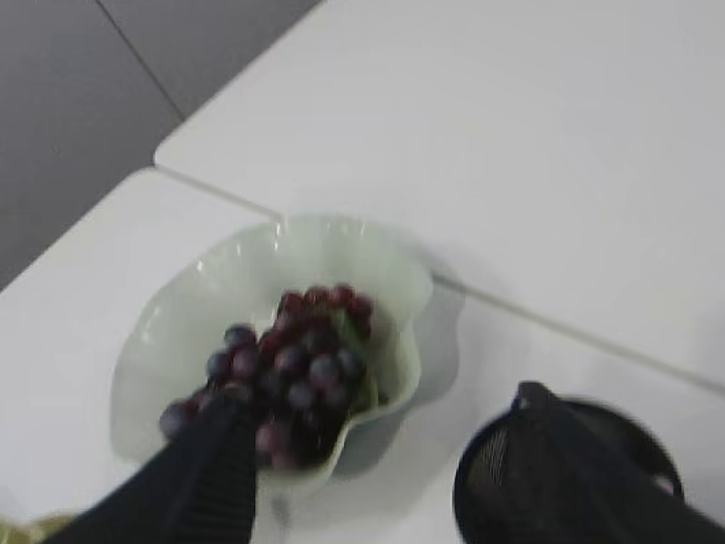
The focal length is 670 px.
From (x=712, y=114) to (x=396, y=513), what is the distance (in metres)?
0.346

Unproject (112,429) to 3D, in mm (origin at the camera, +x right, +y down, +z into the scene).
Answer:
(-153, 97, 419)

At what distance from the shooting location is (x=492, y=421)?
273 mm

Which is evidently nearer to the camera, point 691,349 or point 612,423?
point 612,423

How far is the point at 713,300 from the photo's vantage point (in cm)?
37.8

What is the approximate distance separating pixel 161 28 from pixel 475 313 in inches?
33.06

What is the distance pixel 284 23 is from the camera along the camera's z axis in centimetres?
122.4

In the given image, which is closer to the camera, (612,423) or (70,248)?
(612,423)

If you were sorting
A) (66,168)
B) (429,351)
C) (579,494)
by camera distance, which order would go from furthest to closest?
1. (66,168)
2. (429,351)
3. (579,494)

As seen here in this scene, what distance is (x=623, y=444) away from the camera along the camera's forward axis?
0.820 ft

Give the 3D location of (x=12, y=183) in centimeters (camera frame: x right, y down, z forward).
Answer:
(-50.0, -12.7, 98.1)

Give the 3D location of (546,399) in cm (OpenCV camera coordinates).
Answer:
(3.1, 2.1, 11.1)

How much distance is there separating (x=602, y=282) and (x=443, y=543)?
18.2 centimetres

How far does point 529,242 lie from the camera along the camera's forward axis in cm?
45.5

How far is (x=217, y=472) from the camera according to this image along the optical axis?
0.097 meters

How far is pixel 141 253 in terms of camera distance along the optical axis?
625mm

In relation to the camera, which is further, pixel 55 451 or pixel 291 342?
pixel 55 451

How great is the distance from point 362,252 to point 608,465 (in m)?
0.369

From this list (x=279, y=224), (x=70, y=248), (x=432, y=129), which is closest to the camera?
(x=279, y=224)

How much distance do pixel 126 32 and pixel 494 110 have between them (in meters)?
0.695

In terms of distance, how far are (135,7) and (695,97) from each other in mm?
839

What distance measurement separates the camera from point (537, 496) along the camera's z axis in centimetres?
9.9

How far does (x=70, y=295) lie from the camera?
62.7 centimetres
